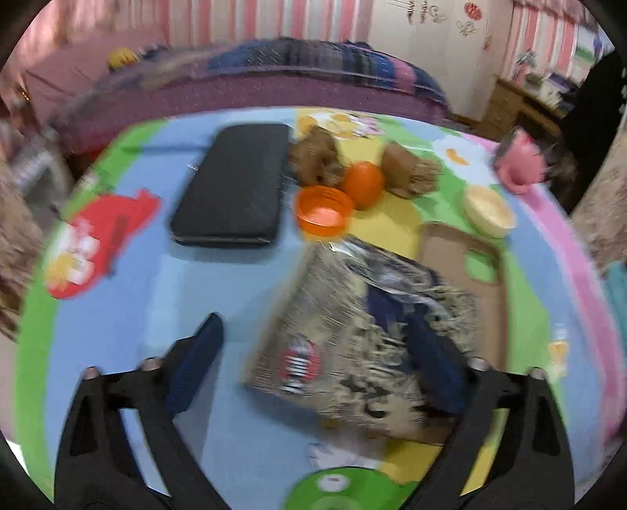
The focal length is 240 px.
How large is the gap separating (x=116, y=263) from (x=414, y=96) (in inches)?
41.59

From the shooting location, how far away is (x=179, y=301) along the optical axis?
12.2cm

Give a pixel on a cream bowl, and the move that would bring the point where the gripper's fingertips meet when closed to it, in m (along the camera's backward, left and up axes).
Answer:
(490,210), offset (-0.057, -0.172, 0.073)

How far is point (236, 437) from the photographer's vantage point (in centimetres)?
8.2

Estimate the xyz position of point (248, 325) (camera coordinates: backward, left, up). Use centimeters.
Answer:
(-11.9, 3.4, -3.9)

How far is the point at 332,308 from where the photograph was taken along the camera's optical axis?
114 millimetres

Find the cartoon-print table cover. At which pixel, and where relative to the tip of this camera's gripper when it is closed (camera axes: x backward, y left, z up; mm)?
(118, 282), offset (8, 130, 13)

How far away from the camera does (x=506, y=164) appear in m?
0.23

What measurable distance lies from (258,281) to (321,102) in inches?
35.81

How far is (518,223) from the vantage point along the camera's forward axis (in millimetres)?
198

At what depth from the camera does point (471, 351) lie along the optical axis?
92 millimetres

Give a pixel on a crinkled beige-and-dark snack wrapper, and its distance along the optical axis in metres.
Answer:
(352, 333), 0.104 metres

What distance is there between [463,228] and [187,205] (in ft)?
0.72

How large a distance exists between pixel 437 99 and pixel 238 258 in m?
1.05

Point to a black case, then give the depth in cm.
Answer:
[234, 184], 16.5 cm

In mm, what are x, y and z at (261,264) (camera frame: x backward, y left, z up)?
(-143, 31, -9)

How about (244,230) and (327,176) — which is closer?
(244,230)

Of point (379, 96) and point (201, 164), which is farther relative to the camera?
point (379, 96)

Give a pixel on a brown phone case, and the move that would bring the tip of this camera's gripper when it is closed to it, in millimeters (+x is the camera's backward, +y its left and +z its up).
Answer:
(470, 266), offset (-21, -116, 22)

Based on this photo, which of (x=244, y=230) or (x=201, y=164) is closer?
(x=244, y=230)

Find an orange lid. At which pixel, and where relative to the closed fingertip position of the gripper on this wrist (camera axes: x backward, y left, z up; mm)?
(323, 212), offset (-41, -7, 61)

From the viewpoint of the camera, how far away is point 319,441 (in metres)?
0.09

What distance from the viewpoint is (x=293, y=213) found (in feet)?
0.56
